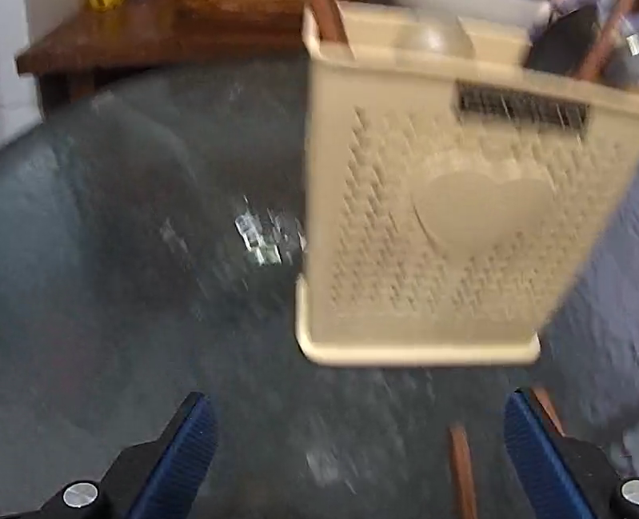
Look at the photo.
the point at (377,239) or the point at (213,209) in front - the point at (377,239)
more remote of the point at (362,77) and the point at (98,185) - the point at (98,185)
the point at (300,112) depth (from camera) - 47.7 centimeters
lens-to-point at (48,17) distance - 71.0 centimeters
lens-to-point at (325,161) distance - 17.0 centimeters
direct distance the point at (325,161)–the point at (362,77) - 3.4 centimeters
